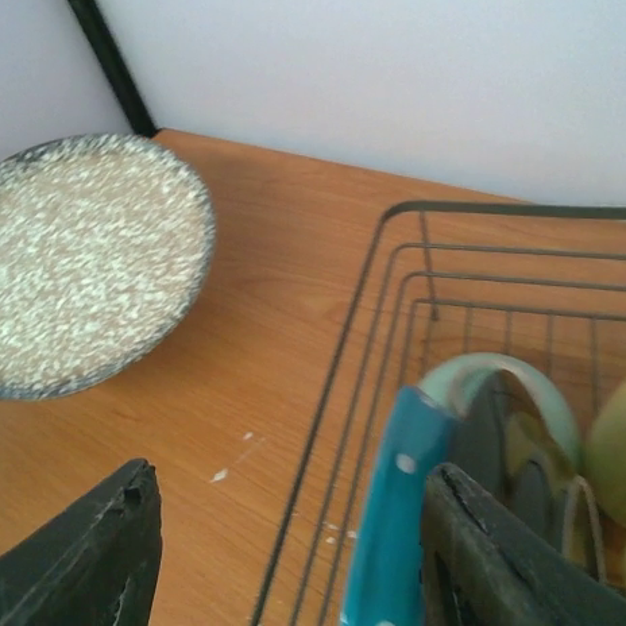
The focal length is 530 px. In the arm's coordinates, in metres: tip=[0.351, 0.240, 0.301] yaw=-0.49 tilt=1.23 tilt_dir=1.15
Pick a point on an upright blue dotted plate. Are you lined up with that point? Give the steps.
Upright blue dotted plate: at (387, 545)
Where the gripper would land if it went straight down: (359, 606)
Error right in the picture ≈ 0.011 m
Error up in the picture ≈ 0.018 m
Picture right, in the arm's axes = (cos(yaw), sin(yaw)) = (cos(-0.49), sin(-0.49)) = (0.882, -0.471)
Picture up, in the arm's axes = (-sin(yaw), cos(yaw)) = (0.471, 0.882)
Move = error right × picture right + error up × picture up = 0.011 × (0.882, -0.471) + 0.018 × (0.471, 0.882) = (0.018, 0.011) m
Goal = tip + move = (0.351, 0.240) + (0.018, 0.011) = (0.369, 0.251) m
Distance to move = √(0.018² + 0.011²) = 0.021 m
Lined up (within 0.02 m)? 0.021 ≥ 0.02, so no
